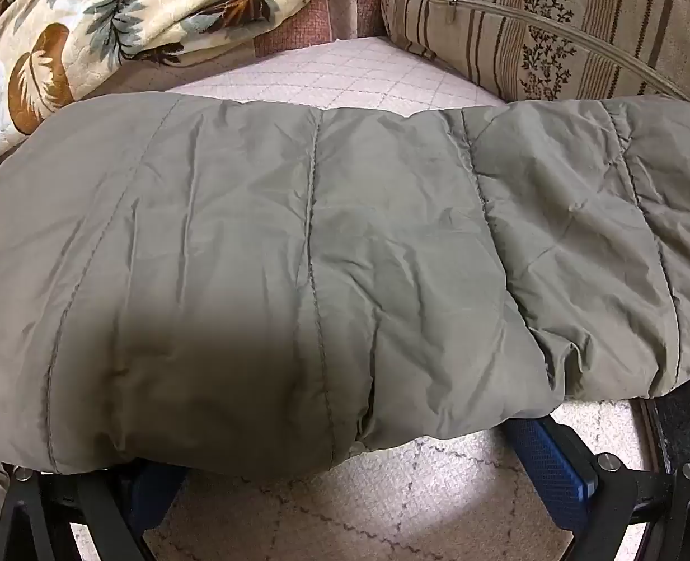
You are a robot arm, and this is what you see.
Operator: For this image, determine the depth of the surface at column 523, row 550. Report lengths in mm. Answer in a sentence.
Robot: The surface at column 523, row 550 is at a depth of 76 millimeters.
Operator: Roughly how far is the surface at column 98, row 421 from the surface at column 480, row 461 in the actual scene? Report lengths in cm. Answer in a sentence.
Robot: A straight line from the surface at column 98, row 421 to the surface at column 480, row 461 would be 11.8 centimeters long.
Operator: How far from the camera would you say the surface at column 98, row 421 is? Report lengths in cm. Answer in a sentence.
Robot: Looking through the camera, the surface at column 98, row 421 is about 6.9 centimeters away.
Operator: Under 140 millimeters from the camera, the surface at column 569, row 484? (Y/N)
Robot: Y
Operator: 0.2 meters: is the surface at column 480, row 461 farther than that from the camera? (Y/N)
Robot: N
